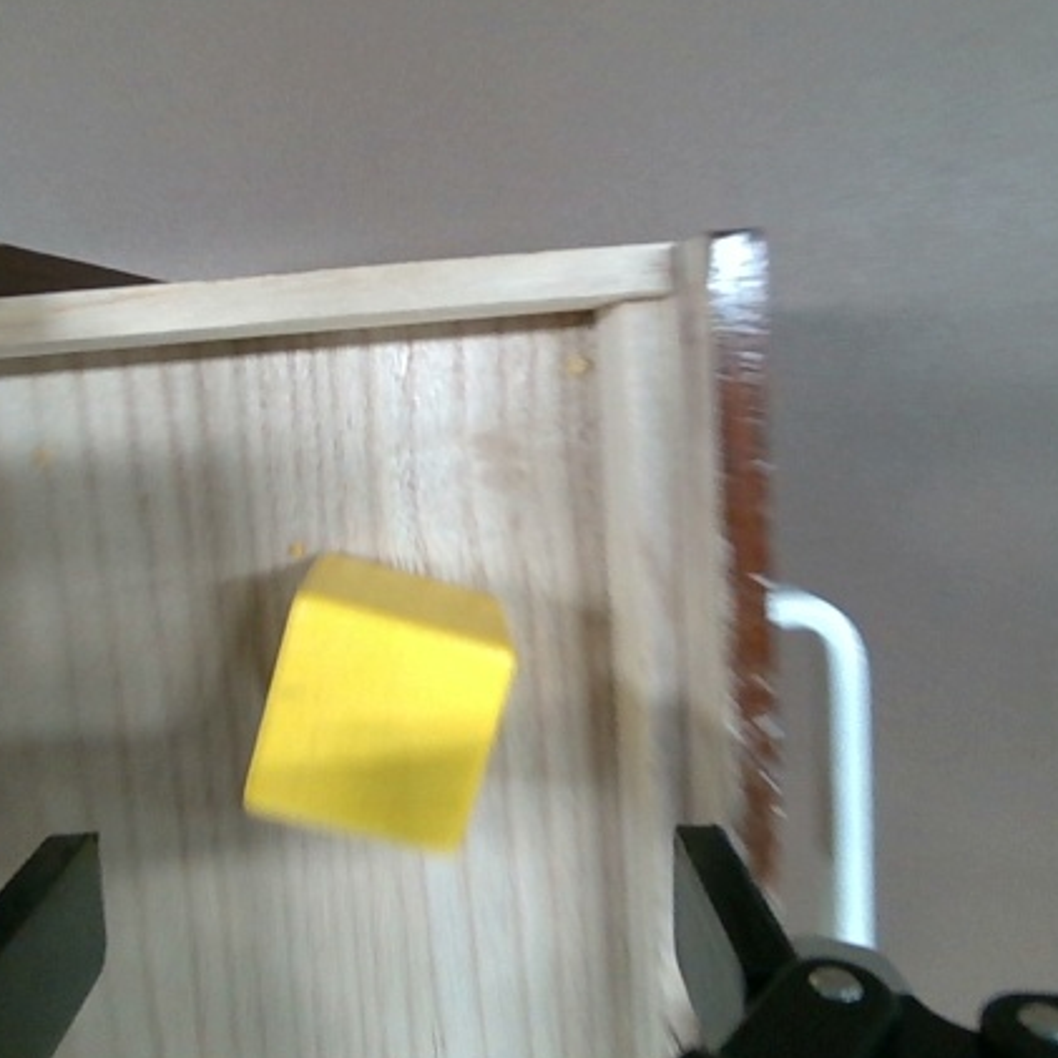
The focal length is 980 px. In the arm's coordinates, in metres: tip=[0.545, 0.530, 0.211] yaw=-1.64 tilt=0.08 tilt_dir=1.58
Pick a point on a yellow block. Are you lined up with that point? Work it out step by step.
Yellow block: pixel (393, 672)
Going straight down, the gripper lands at: (419, 742)
Gap right in the picture ≈ -0.005 m
Gap up in the picture ≈ 0.016 m
Picture right, in the arm's axes = (cos(yaw), sin(yaw)) = (cos(-1.64), sin(-1.64)) = (-0.069, -0.998)
Picture up, in the arm's axes = (-sin(yaw), cos(yaw)) = (0.998, -0.069)
Move = gap right × picture right + gap up × picture up = -0.005 × (-0.069, -0.998) + 0.016 × (0.998, -0.069) = (0.016, 0.004) m
Target = tip + move = (0.545, 0.530) + (0.016, 0.004) = (0.561, 0.534) m
Length of the move = √(0.016² + 0.004²) = 0.016 m
Lined up (within 0.02 m)? 0.016 < 0.02, so yes
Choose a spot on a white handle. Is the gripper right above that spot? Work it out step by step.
White handle: pixel (853, 878)
Going straight down, the gripper lands at: (419, 742)
Gap right in the picture ≈ 0.103 m
Gap up in the picture ≈ -0.043 m
Picture right, in the arm's axes = (cos(yaw), sin(yaw)) = (cos(-1.64), sin(-1.64)) = (-0.069, -0.998)
Picture up, in the arm's axes = (-sin(yaw), cos(yaw)) = (0.998, -0.069)
Move = gap right × picture right + gap up × picture up = 0.103 × (-0.069, -0.998) + (-0.043) × (0.998, -0.069) = (-0.050, -0.100) m
Target = tip + move = (0.545, 0.530) + (-0.050, -0.100) = (0.495, 0.430) m
Length of the move = √((-0.050)² + (-0.100)²) = 0.112 m
Lined up (within 0.02 m)? 0.112 ≥ 0.02, so no
